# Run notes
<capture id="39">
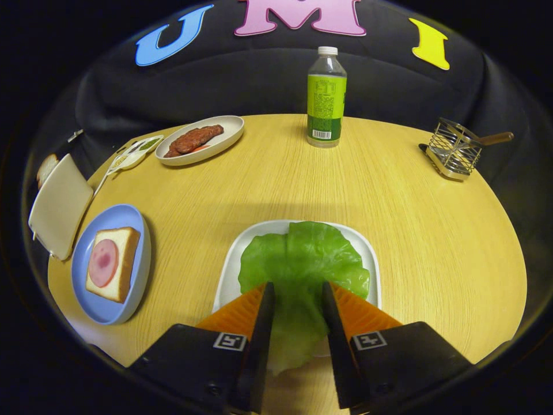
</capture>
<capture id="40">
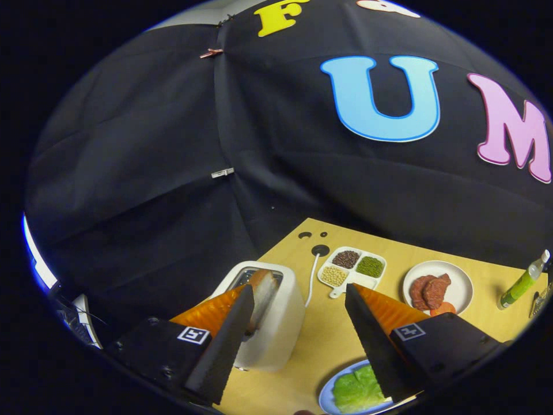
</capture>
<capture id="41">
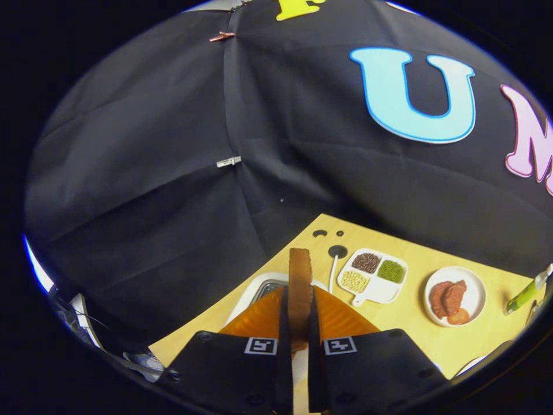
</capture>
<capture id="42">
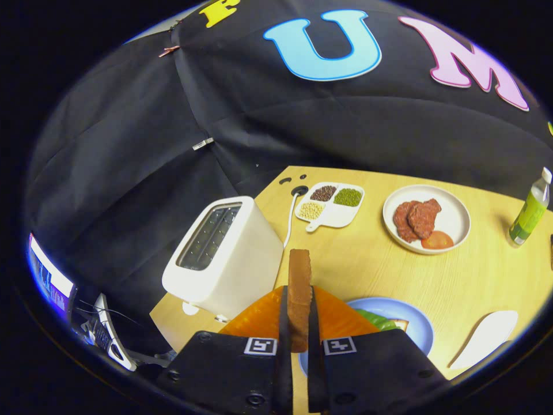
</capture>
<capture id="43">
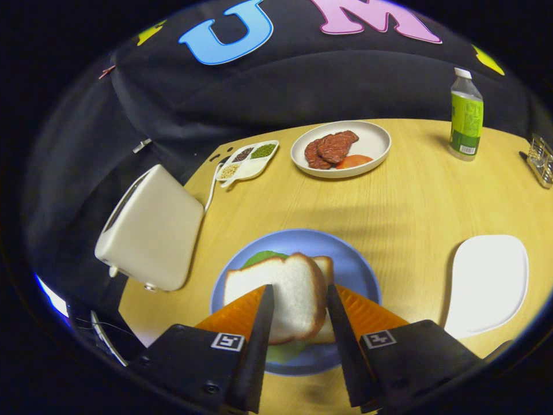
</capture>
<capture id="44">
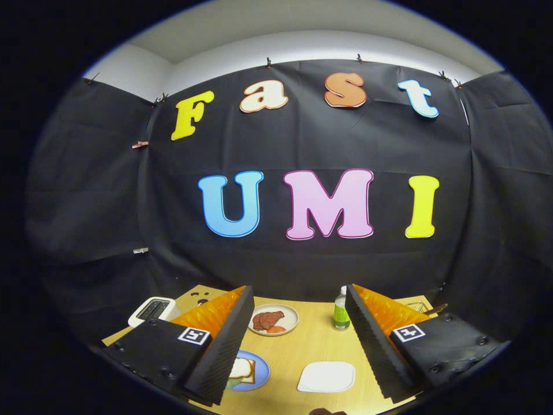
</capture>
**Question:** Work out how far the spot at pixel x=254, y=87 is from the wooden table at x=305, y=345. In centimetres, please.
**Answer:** 131.8

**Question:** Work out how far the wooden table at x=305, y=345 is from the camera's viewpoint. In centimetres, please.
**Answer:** 45.1

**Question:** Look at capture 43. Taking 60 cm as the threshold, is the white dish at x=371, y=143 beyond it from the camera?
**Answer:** No.

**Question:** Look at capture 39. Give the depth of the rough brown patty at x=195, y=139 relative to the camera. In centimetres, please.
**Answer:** 35.9

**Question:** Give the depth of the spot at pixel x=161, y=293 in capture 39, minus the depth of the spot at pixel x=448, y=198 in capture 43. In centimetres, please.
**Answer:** -2.7

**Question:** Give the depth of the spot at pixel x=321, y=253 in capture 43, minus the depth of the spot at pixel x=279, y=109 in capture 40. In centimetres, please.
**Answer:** -36.5

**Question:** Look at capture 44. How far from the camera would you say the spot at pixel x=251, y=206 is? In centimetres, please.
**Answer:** 81.6

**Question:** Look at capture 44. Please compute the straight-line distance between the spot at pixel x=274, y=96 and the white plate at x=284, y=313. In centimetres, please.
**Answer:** 112.5

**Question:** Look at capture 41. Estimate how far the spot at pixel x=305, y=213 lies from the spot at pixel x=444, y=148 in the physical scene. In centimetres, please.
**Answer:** 59.4

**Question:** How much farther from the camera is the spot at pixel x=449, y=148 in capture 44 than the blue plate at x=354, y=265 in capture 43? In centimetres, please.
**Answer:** 37.6

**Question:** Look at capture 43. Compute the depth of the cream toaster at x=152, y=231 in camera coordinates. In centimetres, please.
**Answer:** 25.1

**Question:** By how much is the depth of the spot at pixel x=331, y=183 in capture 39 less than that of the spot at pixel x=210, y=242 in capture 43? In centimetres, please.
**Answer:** 8.3

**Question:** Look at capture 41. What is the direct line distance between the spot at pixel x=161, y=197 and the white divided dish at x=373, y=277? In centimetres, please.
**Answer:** 70.9

